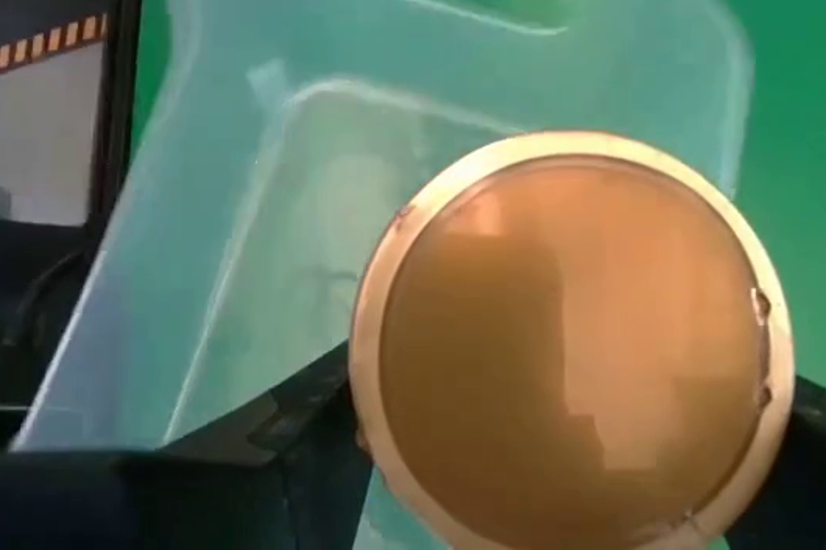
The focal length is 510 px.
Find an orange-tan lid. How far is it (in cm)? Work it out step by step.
Pixel: (572, 357)
Opposite edges: (351, 341), (789, 341)
Size in pixels = 789 − 351 = 438 px
Physical size ≈ 6.1 cm
Distance = focal length × physical size / size in pixels = 510 × 6.1 / 438 = 7.1 cm
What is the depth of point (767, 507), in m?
0.07
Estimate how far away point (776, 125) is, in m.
0.19
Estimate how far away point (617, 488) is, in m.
0.07
